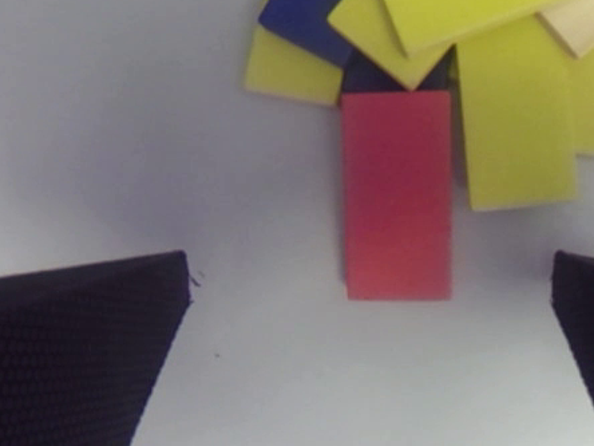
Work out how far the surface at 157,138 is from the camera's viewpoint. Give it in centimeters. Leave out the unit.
14.0
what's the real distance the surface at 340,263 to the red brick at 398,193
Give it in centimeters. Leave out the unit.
2.2
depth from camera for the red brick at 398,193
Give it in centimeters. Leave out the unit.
11.9
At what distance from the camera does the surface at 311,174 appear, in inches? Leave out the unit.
5.2
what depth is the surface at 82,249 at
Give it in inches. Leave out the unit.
5.8
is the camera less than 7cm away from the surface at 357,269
No.
